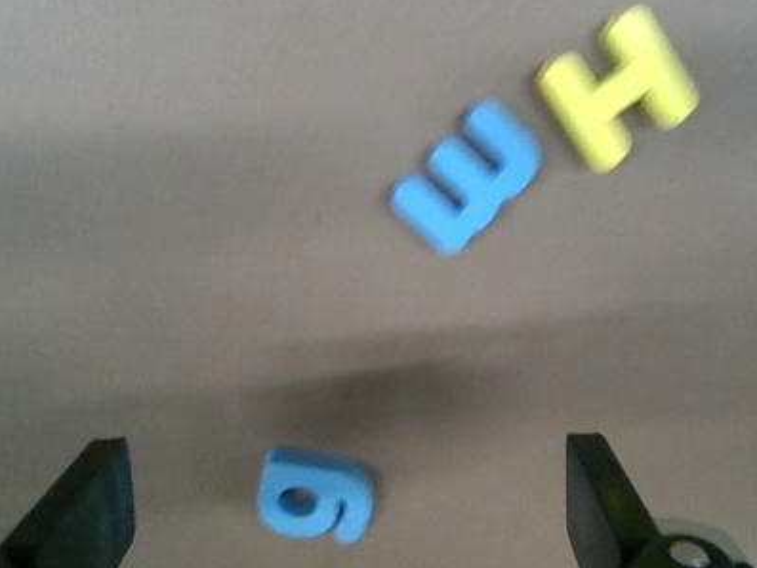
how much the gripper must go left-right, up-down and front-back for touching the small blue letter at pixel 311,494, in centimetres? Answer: 1 cm left, 4 cm down and 5 cm forward
